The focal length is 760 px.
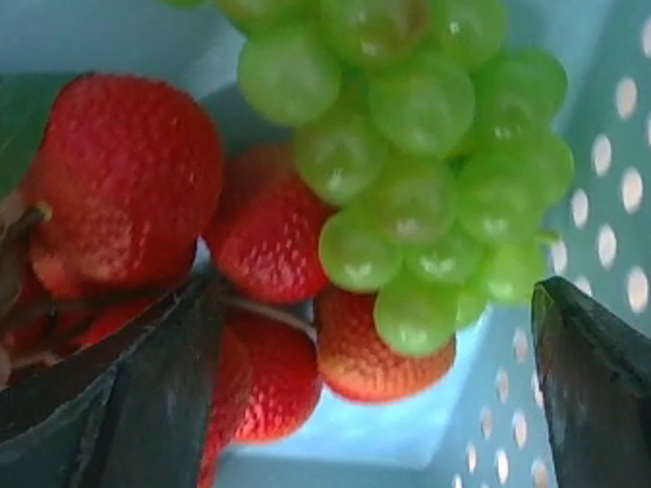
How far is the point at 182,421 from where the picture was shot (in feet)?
0.407

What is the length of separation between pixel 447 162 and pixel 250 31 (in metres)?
0.045

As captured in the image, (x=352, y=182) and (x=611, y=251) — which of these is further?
(x=611, y=251)

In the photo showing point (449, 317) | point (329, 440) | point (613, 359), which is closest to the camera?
point (613, 359)

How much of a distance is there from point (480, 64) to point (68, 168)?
2.95 inches

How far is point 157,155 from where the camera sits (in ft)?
0.428

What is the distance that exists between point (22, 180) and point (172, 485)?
0.182 feet

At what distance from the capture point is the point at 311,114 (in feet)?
0.421

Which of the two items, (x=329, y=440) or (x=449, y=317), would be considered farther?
(x=329, y=440)

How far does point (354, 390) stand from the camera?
0.620 ft

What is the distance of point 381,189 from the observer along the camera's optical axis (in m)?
0.140

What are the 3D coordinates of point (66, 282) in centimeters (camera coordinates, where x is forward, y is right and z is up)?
(13.8, -4.6, -0.7)

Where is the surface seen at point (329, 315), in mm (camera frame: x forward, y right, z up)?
(185, 1, -17)

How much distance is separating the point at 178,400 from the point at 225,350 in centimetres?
3.5

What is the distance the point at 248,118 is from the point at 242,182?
0.026 m

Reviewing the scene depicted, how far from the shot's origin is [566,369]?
117mm

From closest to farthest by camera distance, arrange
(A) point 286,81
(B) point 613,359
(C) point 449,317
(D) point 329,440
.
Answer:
1. (B) point 613,359
2. (A) point 286,81
3. (C) point 449,317
4. (D) point 329,440

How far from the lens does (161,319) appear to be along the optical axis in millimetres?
117

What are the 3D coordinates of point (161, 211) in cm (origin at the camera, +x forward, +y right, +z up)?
(13.4, -2.9, 0.6)

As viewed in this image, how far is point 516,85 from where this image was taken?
142 mm

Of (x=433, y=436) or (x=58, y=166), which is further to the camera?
(x=433, y=436)

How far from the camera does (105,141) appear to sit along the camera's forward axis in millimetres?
127

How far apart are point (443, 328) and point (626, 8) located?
0.270 ft
